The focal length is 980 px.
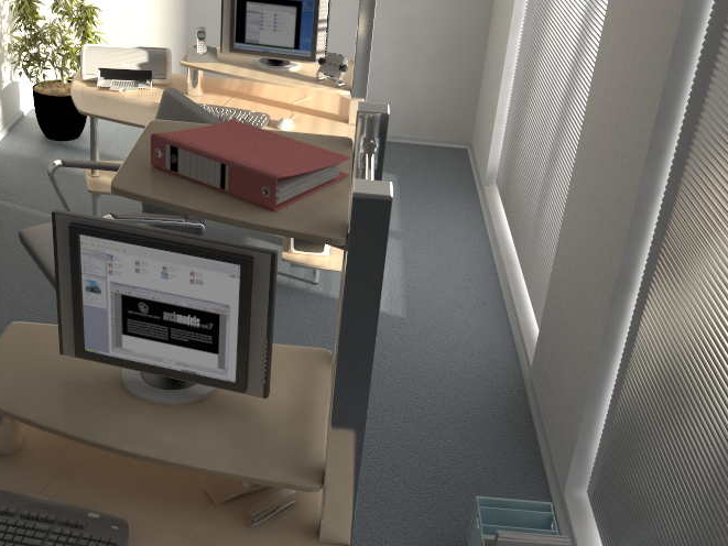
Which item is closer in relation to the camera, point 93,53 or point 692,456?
point 692,456

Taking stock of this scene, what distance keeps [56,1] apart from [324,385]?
4.06m

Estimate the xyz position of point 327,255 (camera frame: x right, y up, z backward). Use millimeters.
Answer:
(-175, 82, -4687)

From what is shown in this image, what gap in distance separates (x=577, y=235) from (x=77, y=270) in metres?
1.98

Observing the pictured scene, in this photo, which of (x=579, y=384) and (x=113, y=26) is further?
(x=113, y=26)

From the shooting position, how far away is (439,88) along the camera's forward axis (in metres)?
6.46

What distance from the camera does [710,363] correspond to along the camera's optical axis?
2.42 m

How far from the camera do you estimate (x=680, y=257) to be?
2703 millimetres

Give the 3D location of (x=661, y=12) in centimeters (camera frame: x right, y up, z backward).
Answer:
(86, 75, -283)

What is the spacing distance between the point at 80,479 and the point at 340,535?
62cm

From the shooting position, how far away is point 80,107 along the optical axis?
176 inches

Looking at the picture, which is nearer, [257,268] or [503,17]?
[257,268]

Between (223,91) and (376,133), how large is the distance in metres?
2.83

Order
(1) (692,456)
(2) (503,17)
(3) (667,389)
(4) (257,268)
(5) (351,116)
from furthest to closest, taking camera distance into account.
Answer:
(2) (503,17) → (5) (351,116) → (3) (667,389) → (1) (692,456) → (4) (257,268)

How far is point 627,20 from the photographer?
3173 mm

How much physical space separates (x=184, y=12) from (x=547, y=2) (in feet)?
8.29

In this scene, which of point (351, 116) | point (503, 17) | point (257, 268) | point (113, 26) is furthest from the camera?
point (113, 26)

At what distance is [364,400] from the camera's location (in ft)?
6.44

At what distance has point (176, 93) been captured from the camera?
3.79 metres

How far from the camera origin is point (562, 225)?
3814 mm

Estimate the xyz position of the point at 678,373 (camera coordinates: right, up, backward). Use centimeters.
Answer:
(84, -27, -263)

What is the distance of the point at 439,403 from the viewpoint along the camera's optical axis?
3932 mm

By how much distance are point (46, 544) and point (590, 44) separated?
9.27ft
